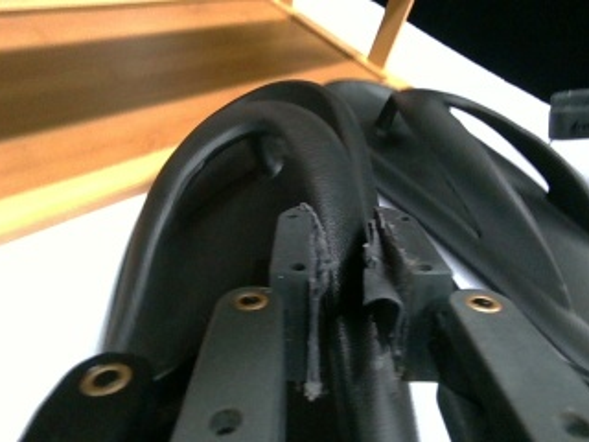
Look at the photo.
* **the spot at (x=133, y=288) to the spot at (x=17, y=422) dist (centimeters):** 5.9
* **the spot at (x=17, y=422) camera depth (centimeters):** 14.4
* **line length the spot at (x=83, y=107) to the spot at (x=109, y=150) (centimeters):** 4.4
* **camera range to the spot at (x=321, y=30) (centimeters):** 41.0
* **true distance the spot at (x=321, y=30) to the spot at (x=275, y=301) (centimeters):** 39.8
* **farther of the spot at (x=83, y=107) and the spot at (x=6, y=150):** spot at (x=83, y=107)
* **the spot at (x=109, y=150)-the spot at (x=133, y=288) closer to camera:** spot at (x=133, y=288)
